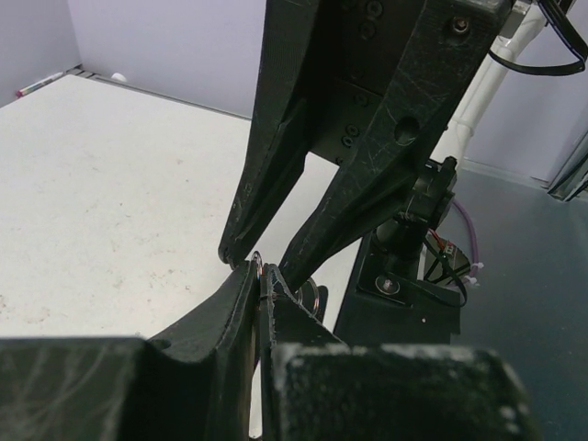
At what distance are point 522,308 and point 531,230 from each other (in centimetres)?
17.1

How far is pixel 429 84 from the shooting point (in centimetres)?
12.9

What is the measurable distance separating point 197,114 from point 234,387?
75.6cm

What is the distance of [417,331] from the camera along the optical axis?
459mm

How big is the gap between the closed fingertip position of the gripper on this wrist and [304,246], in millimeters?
20

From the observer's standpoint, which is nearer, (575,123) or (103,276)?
(103,276)

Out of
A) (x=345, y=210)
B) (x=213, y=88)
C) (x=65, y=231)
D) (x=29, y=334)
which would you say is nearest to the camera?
(x=345, y=210)

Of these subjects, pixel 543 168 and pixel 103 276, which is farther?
pixel 543 168

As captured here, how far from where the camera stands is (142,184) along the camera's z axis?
598mm

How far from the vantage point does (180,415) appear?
1.95 inches

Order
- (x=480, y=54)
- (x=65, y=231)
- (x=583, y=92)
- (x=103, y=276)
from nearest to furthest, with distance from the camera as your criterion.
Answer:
(x=480, y=54), (x=103, y=276), (x=65, y=231), (x=583, y=92)

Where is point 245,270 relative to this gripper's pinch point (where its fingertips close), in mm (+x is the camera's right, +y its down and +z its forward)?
(-3, -2, -18)

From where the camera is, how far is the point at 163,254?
0.499 m

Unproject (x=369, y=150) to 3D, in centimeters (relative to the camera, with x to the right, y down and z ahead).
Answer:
(2.7, -2.5, 14.3)

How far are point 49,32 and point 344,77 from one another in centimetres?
90.7

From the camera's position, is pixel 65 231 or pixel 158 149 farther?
pixel 158 149

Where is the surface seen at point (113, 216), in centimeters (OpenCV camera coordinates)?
(-25.2, -0.6, 53.9)

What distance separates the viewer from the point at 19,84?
78.2 cm

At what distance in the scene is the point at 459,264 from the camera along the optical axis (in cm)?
55.4

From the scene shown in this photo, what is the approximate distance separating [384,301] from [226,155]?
1.193 feet

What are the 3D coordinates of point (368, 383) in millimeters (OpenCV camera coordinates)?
(6, 13, 31)

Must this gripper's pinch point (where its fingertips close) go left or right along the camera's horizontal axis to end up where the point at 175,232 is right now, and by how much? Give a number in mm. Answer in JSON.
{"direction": "left", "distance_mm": 148}

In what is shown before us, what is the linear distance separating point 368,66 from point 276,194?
0.204 ft

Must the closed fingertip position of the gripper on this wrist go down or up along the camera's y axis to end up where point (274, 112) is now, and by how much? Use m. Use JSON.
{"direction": "up", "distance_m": 0.059}

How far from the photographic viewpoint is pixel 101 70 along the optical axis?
908mm

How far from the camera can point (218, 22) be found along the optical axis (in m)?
0.752

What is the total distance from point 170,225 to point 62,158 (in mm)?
244
